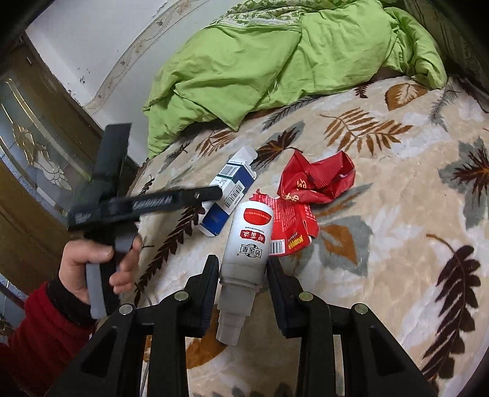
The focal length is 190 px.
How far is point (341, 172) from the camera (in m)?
0.173
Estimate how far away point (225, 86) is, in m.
0.392
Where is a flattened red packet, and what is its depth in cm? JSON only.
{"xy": [291, 226], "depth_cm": 19.4}
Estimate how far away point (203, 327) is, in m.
0.067
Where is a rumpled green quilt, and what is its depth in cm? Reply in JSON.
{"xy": [290, 61], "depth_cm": 35.2}
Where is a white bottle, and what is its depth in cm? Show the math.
Location: (249, 241)
Opposite edges: (220, 268), (264, 277)
Size in pixels = sqrt((264 - 220)**2 + (277 - 268)**2) = 45 px
Actual size ~ 2.8 cm
Depth = focal length * actual size / size in pixels = 190 * 2.8 / 45 = 11.8 cm
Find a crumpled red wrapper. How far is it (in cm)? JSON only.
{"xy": [318, 177], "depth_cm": 18.1}
